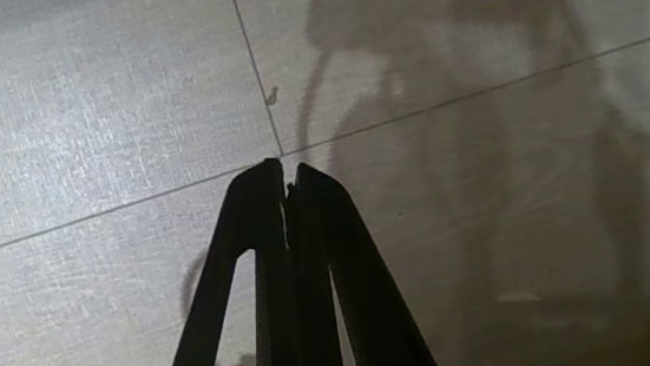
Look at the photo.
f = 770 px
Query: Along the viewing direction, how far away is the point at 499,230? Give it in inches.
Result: roughly 20.0 in
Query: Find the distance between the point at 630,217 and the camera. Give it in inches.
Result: roughly 20.4 in
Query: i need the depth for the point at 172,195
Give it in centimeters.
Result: roughly 47.4 cm
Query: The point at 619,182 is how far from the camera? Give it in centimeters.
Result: roughly 51.2 cm
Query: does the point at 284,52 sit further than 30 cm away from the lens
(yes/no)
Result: yes
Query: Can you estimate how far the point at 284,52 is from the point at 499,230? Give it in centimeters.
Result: roughly 17.9 cm
